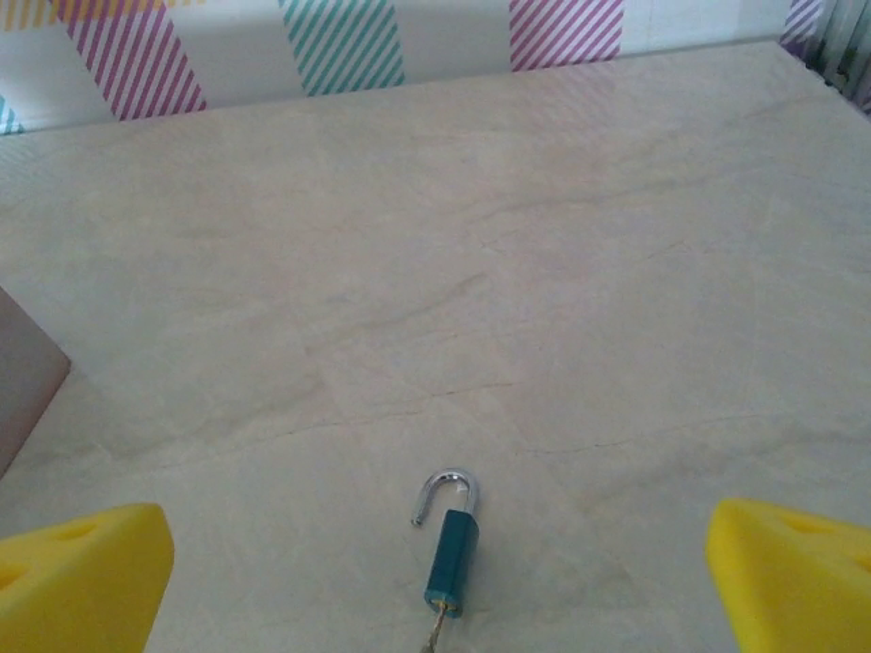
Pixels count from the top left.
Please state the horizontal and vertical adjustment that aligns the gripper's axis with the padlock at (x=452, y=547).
Move 5 millimetres to the right and 57 millimetres down.
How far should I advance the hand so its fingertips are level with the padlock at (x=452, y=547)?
Estimated 46 millimetres.
